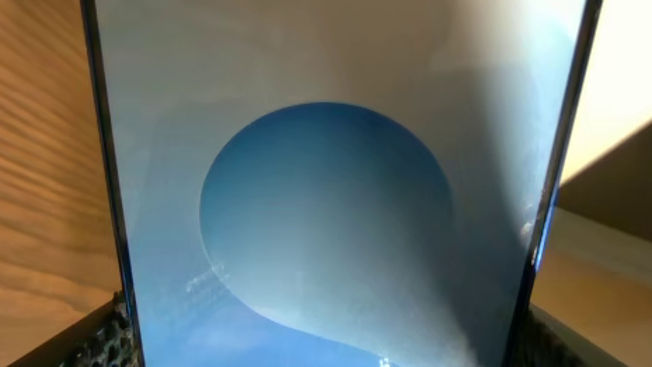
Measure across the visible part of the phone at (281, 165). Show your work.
True size ≈ 7.6 cm
Endpoints: (105, 165), (560, 165)
Size in the image = 560 − 105 = 455 px
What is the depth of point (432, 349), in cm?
8.8
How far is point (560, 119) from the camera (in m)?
0.07
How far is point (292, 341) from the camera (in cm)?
8.8
